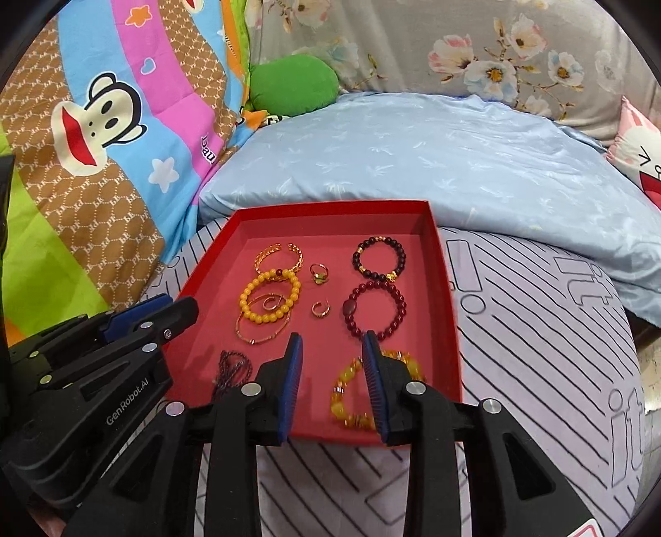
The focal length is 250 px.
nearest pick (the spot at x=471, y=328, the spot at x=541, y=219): The spot at x=471, y=328
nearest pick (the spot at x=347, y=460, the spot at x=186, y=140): The spot at x=347, y=460
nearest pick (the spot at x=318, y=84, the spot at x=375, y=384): The spot at x=375, y=384
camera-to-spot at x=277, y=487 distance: 13.6 centimeters
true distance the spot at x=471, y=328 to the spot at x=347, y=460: 15.1 centimeters
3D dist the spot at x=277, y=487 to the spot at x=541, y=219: 40.4 centimeters
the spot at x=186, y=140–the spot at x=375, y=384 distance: 49.8 centimeters
